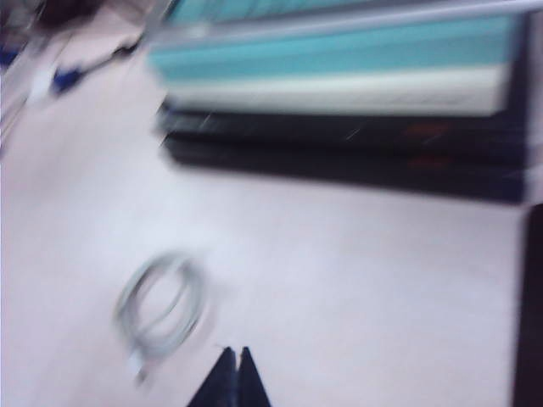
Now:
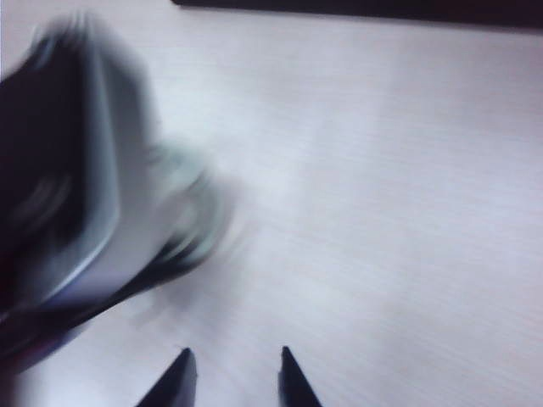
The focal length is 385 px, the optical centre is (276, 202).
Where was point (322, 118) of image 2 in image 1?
[280, 248]
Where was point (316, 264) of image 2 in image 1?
[273, 363]
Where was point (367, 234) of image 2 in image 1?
[311, 338]
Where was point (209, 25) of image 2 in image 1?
[202, 178]
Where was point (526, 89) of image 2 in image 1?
[416, 232]
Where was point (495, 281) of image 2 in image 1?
[402, 375]
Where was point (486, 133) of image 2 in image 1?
[391, 262]
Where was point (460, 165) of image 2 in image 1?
[375, 285]
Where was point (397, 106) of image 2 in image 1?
[332, 241]
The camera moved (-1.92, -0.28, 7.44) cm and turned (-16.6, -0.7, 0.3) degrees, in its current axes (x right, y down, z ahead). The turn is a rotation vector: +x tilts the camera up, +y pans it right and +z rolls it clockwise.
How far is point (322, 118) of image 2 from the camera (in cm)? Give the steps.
Same point in image 1: (280, 248)
Lens distortion: small
With the camera's turn undone = (280, 248) rotated by (16.6, 0.7, -0.3) degrees = (285, 136)
Disparity in x = 285 − 322 = -37 px
Pixels from centre = 285 − 276 = 9 px
Depth = (focal length × move right − pixels from centre × move ahead) ÷ disparity = (385 × (-1.92) − 9 × 7.44) ÷ (-37) = (-739.2 − 66.96) ÷ (-37) = -806.16 ÷ (-37) = 21.8 cm
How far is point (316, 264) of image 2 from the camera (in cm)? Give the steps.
Same point in image 1: (273, 363)
Lens distortion: small
With the camera's turn undone = (273, 363) rotated by (16.6, 0.7, -0.3) degrees = (278, 243)
Disparity in x = 278 − 316 = -38 px
Pixels from centre = 278 − 276 = 2 px
Depth = (focal length × move right − pixels from centre × move ahead) ÷ disparity = (385 × (-1.92) − 2 × 7.44) ÷ (-38) = (-739.2 − 14.88) ÷ (-38) = -754.08 ÷ (-38) = 19.8 cm
